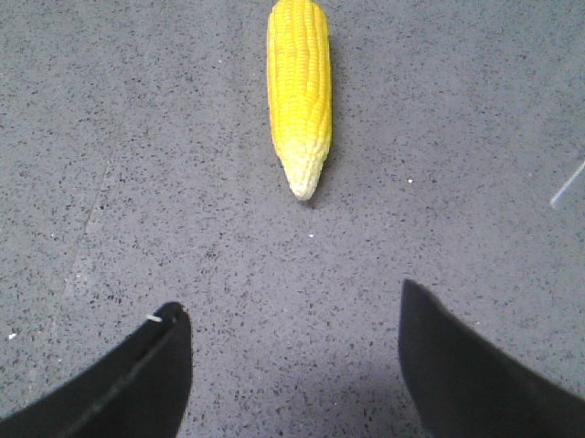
distance, fingertips to the corn at x=299, y=64 (cm): 25.0
